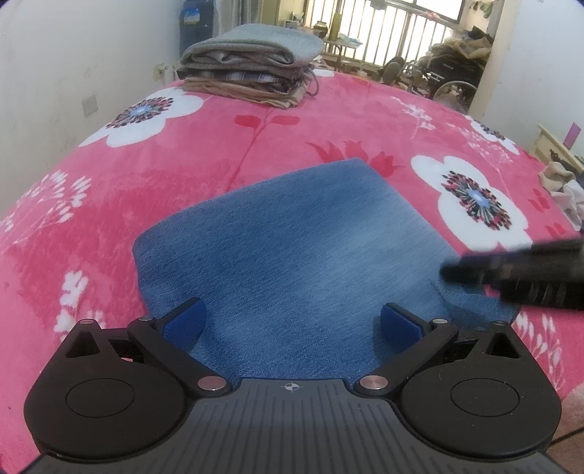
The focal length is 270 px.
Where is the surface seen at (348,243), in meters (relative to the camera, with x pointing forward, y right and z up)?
(0.198, 0.040, -0.002)

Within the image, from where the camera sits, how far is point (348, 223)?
21.0cm

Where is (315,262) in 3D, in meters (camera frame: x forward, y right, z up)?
(0.181, 0.014, -0.014)

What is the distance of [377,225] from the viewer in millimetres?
217

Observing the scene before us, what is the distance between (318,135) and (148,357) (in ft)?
1.264

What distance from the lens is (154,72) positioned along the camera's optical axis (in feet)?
3.798

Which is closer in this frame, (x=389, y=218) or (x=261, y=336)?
(x=261, y=336)

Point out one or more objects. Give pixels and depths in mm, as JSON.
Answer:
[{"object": "pink bed blanket", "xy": [255, 120], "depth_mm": 399}, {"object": "folded jeans", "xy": [292, 240], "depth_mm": 185}]

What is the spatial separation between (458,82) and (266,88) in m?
1.907

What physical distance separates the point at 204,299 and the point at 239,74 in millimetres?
448

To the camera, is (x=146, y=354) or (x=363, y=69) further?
(x=363, y=69)

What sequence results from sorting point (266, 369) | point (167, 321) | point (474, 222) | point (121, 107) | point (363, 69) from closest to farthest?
point (167, 321), point (266, 369), point (474, 222), point (121, 107), point (363, 69)

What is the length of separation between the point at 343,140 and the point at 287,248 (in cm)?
27.7

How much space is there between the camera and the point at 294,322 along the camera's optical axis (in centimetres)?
13.9

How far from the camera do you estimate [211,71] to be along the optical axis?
43.7 cm

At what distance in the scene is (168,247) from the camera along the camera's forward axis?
15.7 centimetres

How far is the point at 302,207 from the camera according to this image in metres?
0.204

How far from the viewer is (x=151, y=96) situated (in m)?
0.455
